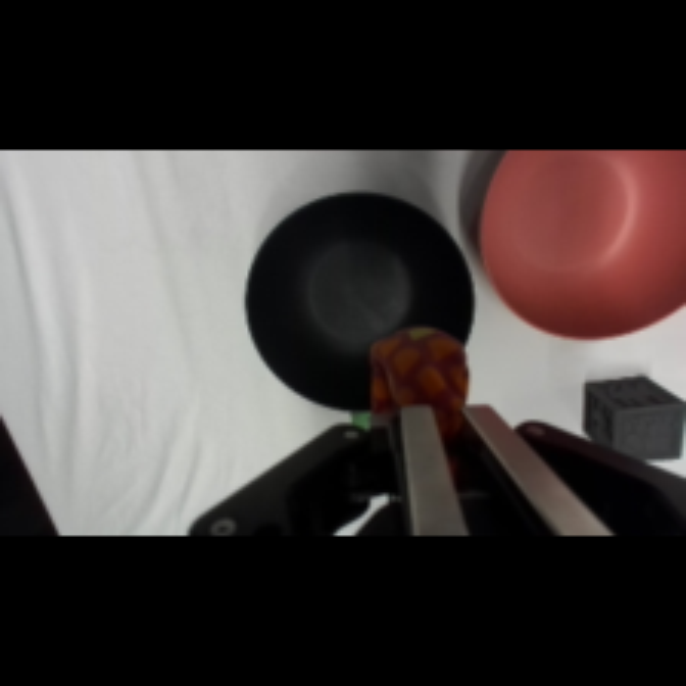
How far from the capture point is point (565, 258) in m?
0.315

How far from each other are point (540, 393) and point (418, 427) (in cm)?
31.0

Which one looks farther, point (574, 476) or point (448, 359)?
point (448, 359)

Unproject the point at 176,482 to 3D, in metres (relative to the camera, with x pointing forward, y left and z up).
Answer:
(0.432, 0.196, -0.158)

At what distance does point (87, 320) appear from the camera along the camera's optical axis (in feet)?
1.213

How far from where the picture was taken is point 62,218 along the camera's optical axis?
337mm

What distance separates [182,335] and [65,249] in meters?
0.129

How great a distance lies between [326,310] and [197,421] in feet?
0.626

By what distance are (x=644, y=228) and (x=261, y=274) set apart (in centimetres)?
30.6

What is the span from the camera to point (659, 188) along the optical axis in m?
0.282

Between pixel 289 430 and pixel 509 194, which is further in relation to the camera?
pixel 289 430

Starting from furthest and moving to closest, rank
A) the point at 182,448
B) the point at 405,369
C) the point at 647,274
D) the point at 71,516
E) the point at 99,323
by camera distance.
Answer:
the point at 71,516 → the point at 182,448 → the point at 99,323 → the point at 647,274 → the point at 405,369

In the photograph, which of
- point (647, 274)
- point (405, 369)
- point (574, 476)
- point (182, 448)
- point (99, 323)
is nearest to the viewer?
point (574, 476)

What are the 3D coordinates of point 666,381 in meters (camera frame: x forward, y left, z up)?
(0.348, -0.303, -0.032)

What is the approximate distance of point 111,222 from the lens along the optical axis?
1.099 ft

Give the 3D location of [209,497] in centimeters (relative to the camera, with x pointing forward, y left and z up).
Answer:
(43.6, 15.8, -17.7)

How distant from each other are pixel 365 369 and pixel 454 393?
0.743 feet

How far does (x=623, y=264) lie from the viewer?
303mm

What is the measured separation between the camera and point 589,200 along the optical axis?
29.9 cm

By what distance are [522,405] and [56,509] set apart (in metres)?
0.560

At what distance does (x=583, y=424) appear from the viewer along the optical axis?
1.207 feet

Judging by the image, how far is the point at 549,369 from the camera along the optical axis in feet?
1.156

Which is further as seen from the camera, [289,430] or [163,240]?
[289,430]
